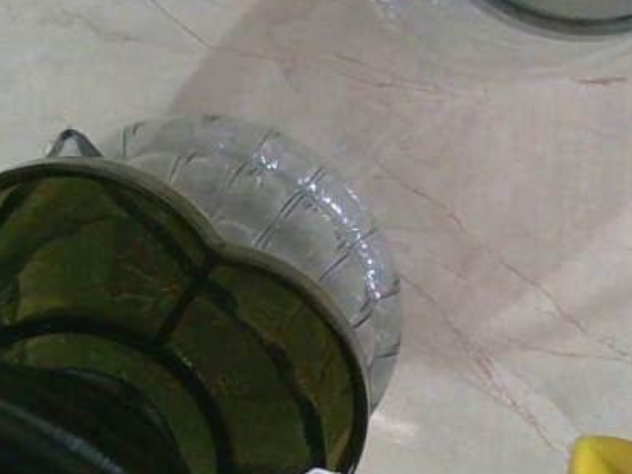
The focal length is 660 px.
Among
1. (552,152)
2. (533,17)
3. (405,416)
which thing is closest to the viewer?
(533,17)

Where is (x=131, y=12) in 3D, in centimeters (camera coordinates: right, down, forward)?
(-5.2, -6.4, 18.8)

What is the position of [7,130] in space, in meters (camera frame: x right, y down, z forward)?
(-0.092, -0.032, 0.198)

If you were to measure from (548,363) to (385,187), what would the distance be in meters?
0.08

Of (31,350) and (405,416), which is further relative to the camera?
(405,416)

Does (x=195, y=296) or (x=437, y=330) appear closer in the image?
(x=195, y=296)

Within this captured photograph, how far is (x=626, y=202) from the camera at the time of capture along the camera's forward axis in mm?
191

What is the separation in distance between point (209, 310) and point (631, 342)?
0.15 meters

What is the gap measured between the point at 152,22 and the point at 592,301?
0.15m

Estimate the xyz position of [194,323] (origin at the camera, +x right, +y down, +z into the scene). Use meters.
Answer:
(-0.018, 0.013, 0.102)

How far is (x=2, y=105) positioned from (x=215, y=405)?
0.14 meters

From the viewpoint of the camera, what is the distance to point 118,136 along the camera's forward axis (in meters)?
0.20

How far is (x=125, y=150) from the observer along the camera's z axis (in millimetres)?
195

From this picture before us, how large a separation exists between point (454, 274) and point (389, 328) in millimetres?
26

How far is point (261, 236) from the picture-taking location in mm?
193

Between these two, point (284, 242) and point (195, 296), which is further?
point (284, 242)

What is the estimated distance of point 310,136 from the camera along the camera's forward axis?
0.19m

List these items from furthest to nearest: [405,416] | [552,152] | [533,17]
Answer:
[405,416] → [552,152] → [533,17]

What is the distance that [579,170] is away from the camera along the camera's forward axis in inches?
7.47

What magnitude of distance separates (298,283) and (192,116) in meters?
0.11

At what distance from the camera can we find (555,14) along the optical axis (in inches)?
3.42

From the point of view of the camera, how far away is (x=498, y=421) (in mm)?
209

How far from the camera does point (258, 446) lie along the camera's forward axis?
4.11 inches
